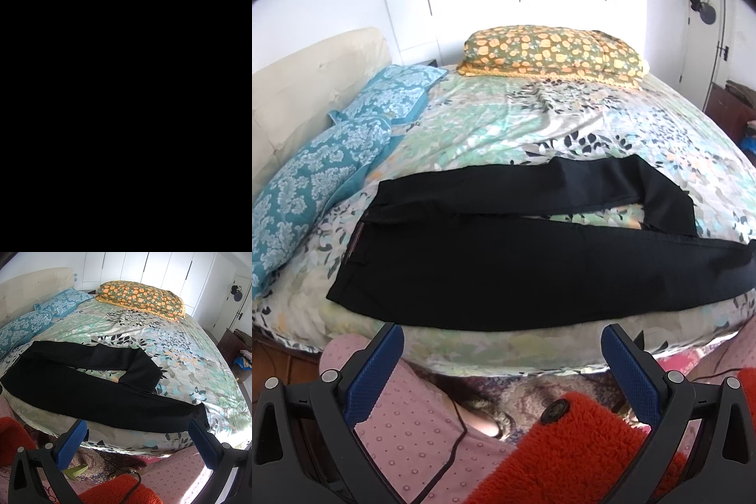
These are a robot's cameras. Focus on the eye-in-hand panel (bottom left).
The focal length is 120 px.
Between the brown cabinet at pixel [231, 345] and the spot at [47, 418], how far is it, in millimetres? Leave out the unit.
2283
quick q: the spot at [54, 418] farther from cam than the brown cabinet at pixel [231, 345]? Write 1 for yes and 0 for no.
0
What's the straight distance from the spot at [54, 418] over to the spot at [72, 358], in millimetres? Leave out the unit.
280
